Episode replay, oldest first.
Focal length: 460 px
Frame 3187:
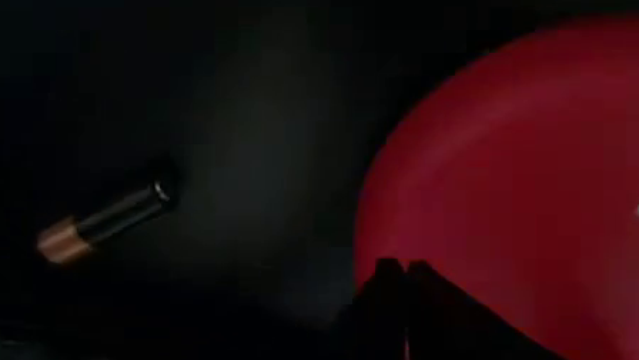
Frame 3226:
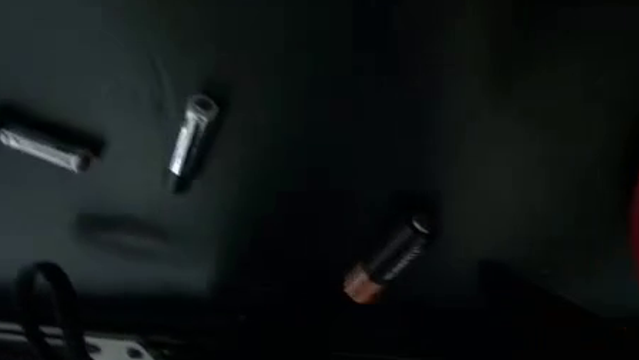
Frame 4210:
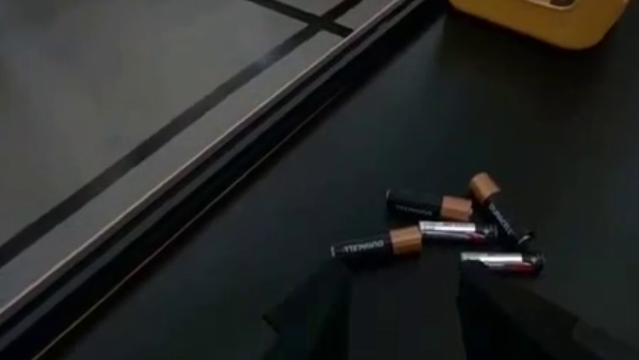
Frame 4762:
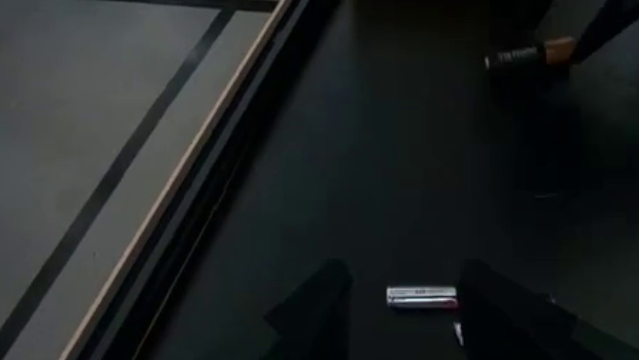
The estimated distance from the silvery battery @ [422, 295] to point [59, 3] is 96.0 inches.
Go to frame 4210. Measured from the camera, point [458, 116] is 12.9 inches away.
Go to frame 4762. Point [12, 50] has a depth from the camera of 80.3 inches.
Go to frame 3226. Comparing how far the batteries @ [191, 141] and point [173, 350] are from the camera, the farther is point [173, 350].
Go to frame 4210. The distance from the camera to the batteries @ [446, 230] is 10.1 inches.
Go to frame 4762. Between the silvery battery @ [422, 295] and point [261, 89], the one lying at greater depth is point [261, 89].
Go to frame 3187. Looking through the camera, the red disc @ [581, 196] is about 5.1 inches away.
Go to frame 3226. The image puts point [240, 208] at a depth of 7.5 inches.
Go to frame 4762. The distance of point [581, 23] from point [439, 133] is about 4.5 inches.
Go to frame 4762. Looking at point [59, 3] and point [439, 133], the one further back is point [59, 3].
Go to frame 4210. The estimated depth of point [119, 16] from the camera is 83.9 inches.
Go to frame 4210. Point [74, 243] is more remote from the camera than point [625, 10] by 37.4 inches.
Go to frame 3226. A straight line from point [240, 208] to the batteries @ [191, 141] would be 1.4 inches long.
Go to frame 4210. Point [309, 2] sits 81.5 inches from the camera.
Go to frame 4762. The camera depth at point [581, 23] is 10.6 inches.
